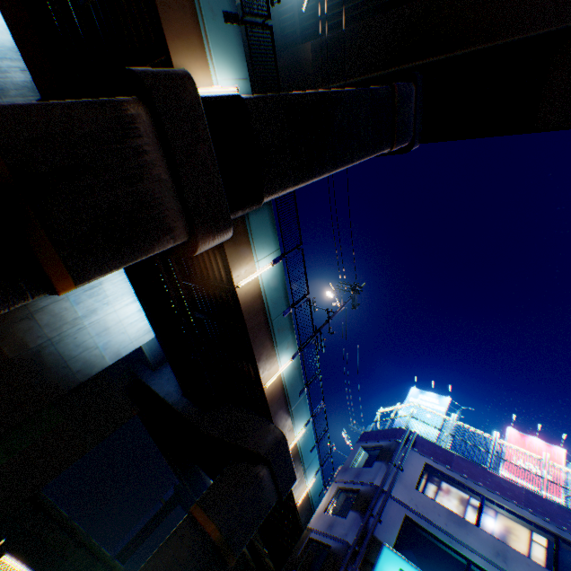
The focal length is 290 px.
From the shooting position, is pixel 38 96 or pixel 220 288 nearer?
pixel 220 288

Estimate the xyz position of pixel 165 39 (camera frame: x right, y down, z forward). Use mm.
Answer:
(-2871, -5893, 6852)

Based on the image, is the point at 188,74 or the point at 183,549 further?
the point at 183,549

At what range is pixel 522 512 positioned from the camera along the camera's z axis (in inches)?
527

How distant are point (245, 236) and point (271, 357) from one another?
557cm

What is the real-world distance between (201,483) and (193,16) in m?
47.8

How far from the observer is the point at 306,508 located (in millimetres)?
18795

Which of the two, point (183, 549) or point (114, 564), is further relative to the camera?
point (114, 564)

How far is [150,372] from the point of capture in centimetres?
1818

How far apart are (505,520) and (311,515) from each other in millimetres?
11455

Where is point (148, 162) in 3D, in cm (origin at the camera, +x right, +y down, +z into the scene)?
(-306, -273, 639)

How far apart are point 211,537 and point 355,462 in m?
10.8

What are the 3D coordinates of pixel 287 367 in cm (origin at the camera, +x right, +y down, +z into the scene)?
(10, 391, 1367)

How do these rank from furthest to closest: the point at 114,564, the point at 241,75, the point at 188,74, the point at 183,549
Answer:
1. the point at 114,564
2. the point at 183,549
3. the point at 241,75
4. the point at 188,74

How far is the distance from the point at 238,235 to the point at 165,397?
11436 mm

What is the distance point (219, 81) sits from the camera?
26.5 feet

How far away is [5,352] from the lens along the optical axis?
12.5m

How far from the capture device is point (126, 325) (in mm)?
16235

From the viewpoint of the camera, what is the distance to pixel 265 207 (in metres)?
10.4

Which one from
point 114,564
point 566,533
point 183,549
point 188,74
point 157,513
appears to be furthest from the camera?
point 157,513

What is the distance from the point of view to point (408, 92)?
52.9ft

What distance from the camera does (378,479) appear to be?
1549cm

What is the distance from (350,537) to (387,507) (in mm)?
2296
